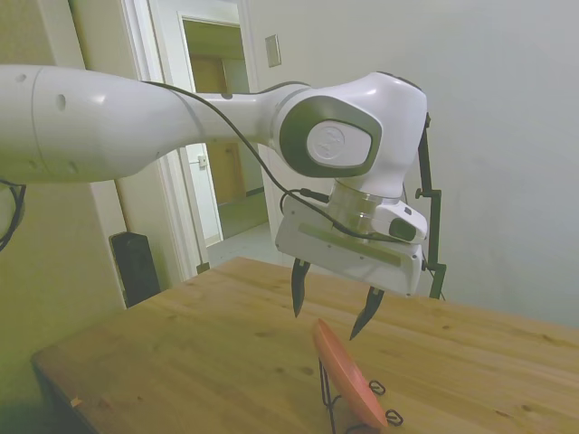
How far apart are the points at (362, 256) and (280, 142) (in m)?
0.19
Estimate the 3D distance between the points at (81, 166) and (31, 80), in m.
0.08
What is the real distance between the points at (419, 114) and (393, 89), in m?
0.04
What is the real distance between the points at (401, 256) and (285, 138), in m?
0.21
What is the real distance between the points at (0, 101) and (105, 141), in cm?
8.0
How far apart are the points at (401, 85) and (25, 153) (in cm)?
35.9
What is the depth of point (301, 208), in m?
0.48
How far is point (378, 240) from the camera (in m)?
0.44
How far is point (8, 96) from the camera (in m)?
0.29
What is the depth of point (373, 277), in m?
0.46
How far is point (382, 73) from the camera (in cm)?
38.3
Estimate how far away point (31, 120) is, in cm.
29.8
